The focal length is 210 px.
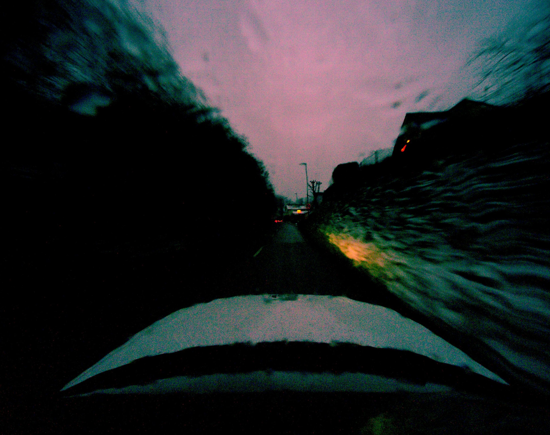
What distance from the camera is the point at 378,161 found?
31.1ft

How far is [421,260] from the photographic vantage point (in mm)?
3716

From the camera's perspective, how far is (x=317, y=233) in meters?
11.3

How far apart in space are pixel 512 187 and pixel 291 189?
20700mm

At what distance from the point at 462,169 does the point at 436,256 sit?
2.52m

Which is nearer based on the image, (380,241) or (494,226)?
(494,226)

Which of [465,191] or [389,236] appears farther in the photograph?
[389,236]

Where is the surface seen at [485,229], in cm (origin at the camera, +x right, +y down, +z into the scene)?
(327, 20, 325)

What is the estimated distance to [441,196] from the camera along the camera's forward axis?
184 inches

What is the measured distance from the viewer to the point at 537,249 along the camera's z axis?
2.49m

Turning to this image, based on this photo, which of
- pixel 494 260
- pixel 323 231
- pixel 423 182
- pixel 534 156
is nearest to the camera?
pixel 494 260

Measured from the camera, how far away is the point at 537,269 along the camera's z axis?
2318mm

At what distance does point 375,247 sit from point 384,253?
0.51 meters

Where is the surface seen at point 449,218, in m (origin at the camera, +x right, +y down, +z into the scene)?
(3.38, 0.04, 4.07)

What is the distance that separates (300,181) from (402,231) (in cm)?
1903

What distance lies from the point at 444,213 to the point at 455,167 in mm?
1516

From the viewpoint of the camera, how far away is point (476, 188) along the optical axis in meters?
4.00

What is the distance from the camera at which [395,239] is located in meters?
4.94

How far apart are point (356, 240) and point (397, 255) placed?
6.43 ft

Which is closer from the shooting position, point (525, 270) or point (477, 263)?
point (525, 270)

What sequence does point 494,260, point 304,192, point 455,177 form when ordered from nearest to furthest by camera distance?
point 494,260 → point 455,177 → point 304,192

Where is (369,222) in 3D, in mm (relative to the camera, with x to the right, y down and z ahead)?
(2955, 196, 6680)

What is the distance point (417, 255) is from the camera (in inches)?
153
